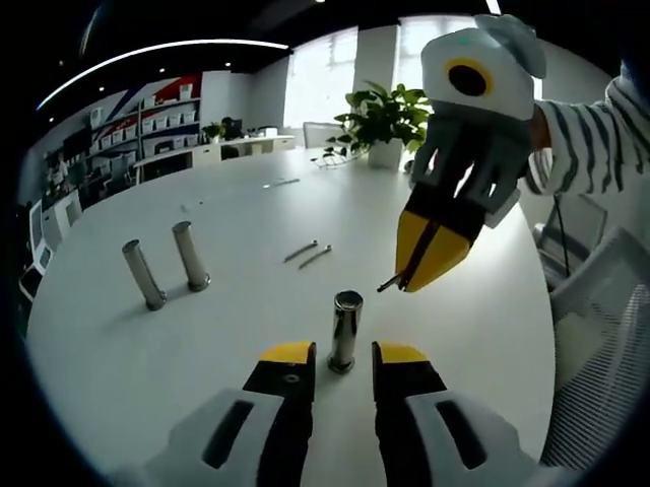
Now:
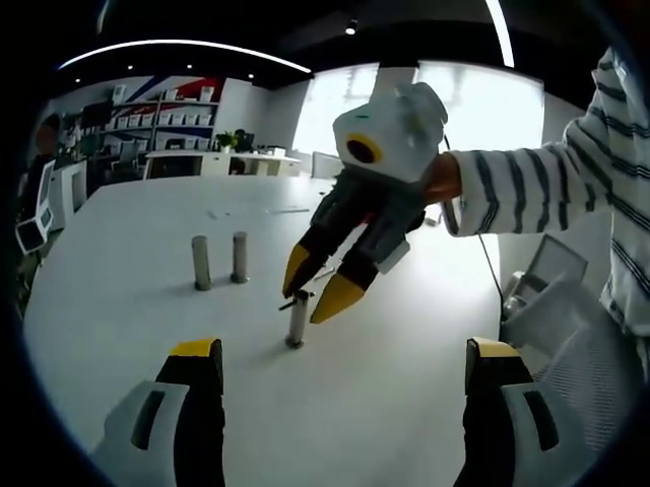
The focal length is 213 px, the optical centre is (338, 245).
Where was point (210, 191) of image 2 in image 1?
[189, 182]
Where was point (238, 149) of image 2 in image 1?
[227, 137]
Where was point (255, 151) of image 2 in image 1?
[246, 136]
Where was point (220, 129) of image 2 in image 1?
[206, 121]
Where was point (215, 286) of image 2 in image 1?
[169, 300]
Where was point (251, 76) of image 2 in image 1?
[228, 64]
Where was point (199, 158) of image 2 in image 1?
[189, 154]
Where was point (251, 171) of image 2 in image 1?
[245, 154]
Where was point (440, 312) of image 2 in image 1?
[480, 291]
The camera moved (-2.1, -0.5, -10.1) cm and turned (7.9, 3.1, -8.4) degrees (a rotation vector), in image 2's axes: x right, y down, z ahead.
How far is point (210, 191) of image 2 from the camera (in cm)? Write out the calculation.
In image 1: (189, 182)
Lens distortion: too large to triangulate
Estimated depth ≈ 61.7 cm
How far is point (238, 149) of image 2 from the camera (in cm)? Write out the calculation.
In image 1: (227, 137)
Lens distortion: too large to triangulate
Estimated depth ≈ 326.1 cm
